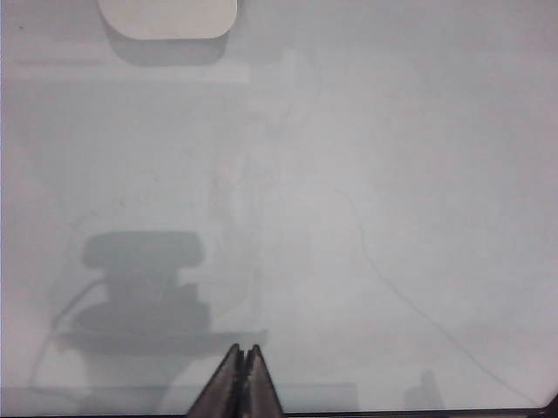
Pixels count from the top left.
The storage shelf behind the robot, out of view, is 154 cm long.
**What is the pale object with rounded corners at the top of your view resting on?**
It is resting on the smooth, shiny flat surface.

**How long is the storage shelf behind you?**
The storage shelf is 154 cm long.

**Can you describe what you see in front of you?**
I see a mostly empty, glossy flat surface with blurry reflections and a faint thin line running across its right side. A pale object with rounded corners is partly visible at the top edge. The dark tips of my gripper show at the bottom.

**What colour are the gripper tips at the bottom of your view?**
The gripper tips are dark, close to black.

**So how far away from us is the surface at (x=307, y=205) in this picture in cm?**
23.8 cm

